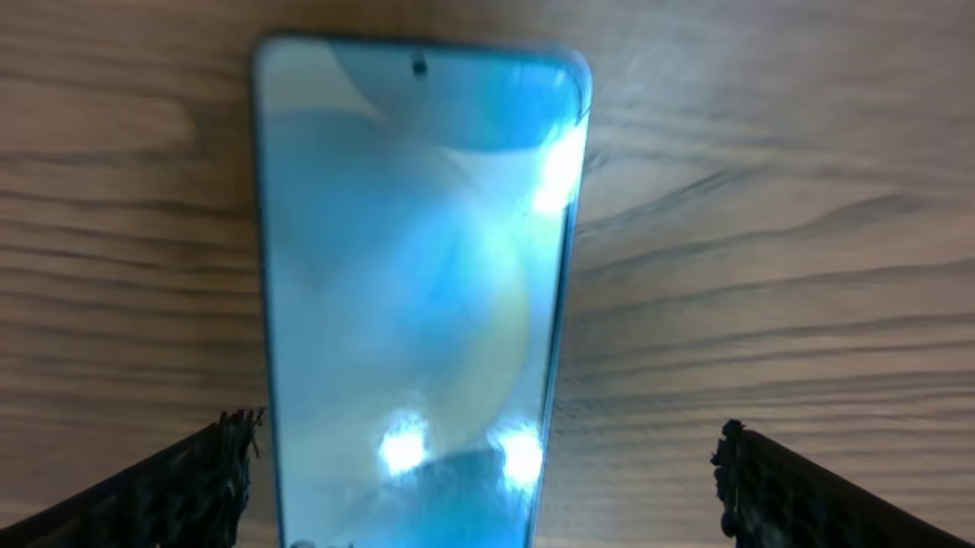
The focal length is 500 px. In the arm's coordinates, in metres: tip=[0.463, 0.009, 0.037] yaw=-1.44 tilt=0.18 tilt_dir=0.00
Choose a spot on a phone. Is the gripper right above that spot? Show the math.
Phone: pixel (421, 136)
Spot straight below the gripper: (482, 366)
Offset right in the image ≈ -0.015 m
Offset up in the image ≈ 0.058 m
Image right, in the arm's axes = (cos(yaw), sin(yaw)) = (cos(-1.44), sin(-1.44)) = (0.130, -0.991)
Image up, in the arm's axes = (-sin(yaw), cos(yaw)) = (0.991, 0.130)
Move = offset right × image right + offset up × image up = -0.015 × (0.130, -0.991) + 0.058 × (0.991, 0.130) = (0.056, 0.022) m
Goal = tip + move = (0.463, 0.009) + (0.056, 0.022) = (0.519, 0.031) m
Distance to move = √(0.056² + 0.022²) = 0.060 m
Lined up (within 0.02 m)? 0.060 ≥ 0.02, so no
